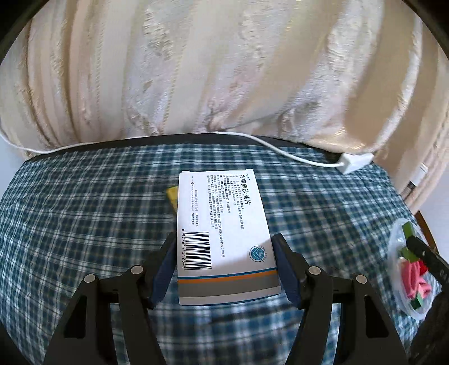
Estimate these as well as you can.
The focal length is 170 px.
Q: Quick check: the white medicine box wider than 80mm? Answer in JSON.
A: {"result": false}
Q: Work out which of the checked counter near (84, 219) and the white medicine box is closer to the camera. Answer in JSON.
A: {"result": "white medicine box"}
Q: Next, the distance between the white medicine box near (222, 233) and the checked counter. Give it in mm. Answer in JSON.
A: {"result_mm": 223}
